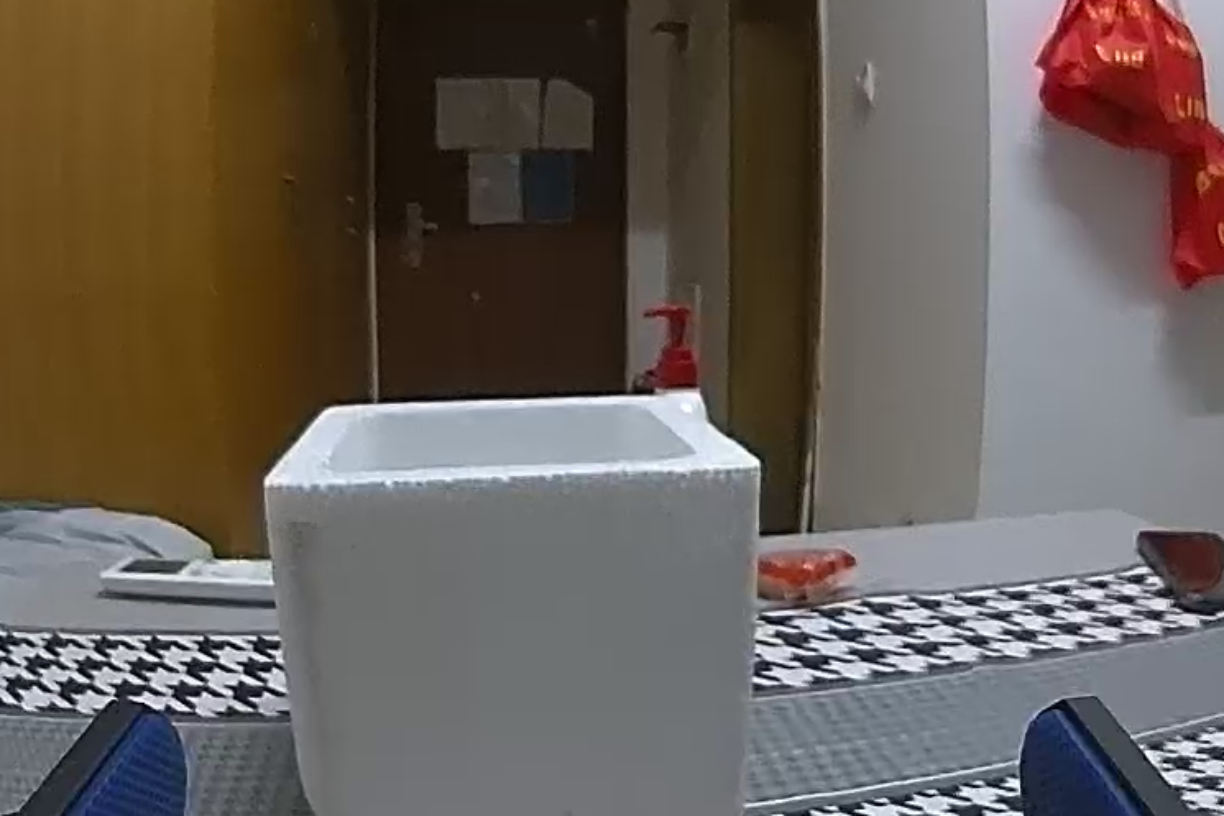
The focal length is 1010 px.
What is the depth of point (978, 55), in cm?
157.9
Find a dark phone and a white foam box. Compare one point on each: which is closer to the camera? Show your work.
Dark phone: pixel (1208, 575), depth ≈ 64.0 cm
White foam box: pixel (513, 598), depth ≈ 34.7 cm
Comparison: 34.7 < 64.0
Answer: white foam box
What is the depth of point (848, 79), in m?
2.162
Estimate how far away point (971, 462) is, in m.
1.686
